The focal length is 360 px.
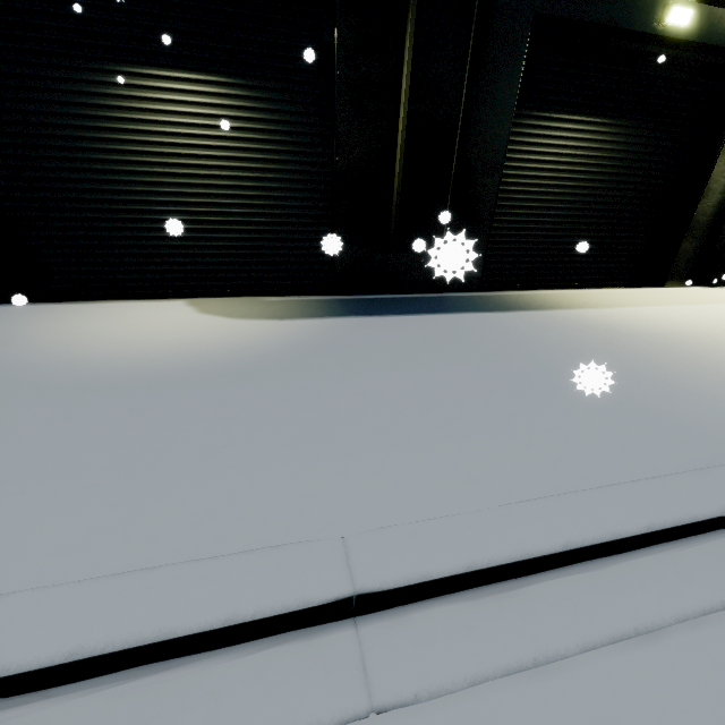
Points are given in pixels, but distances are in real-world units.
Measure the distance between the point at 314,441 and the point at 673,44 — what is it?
31.0 ft

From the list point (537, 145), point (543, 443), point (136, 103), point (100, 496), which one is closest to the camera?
point (100, 496)

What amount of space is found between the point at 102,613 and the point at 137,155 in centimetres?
614

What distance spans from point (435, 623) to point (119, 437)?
2.61m

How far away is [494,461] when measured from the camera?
2.83m

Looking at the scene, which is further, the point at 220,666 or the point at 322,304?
the point at 322,304

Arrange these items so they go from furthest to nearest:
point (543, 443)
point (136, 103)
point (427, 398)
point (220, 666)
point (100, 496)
point (136, 103), point (427, 398), point (543, 443), point (100, 496), point (220, 666)

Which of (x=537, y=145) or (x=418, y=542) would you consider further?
(x=537, y=145)

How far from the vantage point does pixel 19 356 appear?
4.01 m

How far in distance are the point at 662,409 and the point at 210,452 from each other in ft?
14.0

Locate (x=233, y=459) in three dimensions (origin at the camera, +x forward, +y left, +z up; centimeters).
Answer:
(271, 96, -72)

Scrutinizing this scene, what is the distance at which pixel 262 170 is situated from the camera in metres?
5.96

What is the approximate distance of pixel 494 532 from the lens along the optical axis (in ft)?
7.28

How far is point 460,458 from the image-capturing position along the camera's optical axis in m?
2.85

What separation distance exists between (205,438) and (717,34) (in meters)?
10.5

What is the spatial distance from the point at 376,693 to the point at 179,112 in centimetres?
700

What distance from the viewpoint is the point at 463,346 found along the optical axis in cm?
484

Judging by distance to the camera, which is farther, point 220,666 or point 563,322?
point 563,322

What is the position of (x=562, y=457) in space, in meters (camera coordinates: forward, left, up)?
(2.92, -1.61, -0.76)

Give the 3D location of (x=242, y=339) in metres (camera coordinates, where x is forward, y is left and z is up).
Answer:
(4.70, 1.55, 0.30)

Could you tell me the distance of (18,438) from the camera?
2.82 meters

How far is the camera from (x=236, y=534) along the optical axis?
2.15m

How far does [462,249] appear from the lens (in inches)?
55.6
